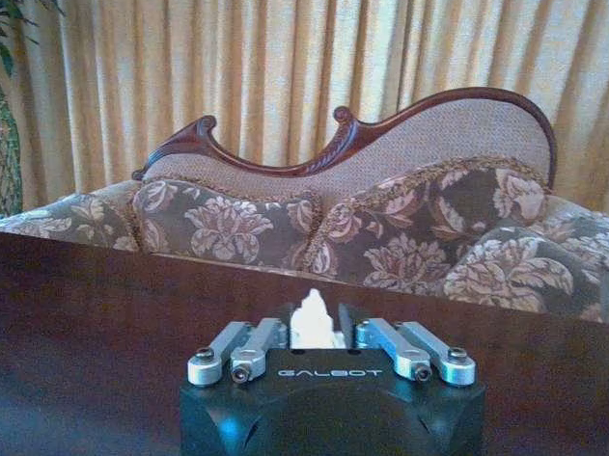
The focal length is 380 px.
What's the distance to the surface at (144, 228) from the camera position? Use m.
1.38
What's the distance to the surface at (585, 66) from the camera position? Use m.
1.75
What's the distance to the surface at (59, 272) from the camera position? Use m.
0.37
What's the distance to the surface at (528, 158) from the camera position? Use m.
1.35
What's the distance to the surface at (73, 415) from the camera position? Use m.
0.21
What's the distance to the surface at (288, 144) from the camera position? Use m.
2.06
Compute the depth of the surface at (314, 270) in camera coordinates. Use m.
1.31
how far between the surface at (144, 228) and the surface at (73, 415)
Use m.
1.27
